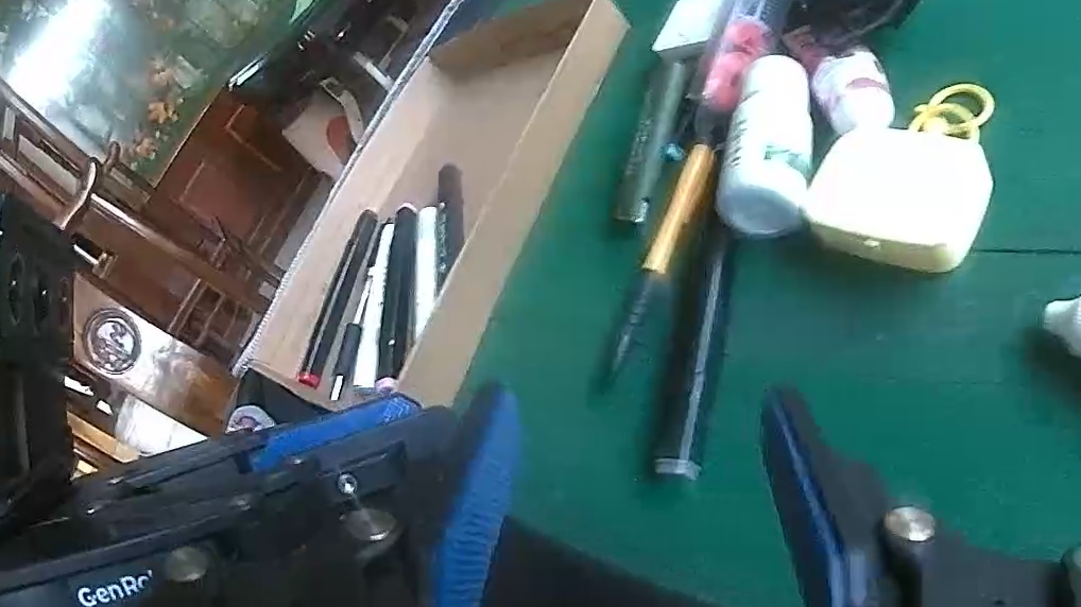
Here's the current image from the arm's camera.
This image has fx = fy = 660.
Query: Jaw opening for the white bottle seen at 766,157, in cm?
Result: approx. 3.0cm
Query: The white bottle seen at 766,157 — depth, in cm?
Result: approx. 22.1cm
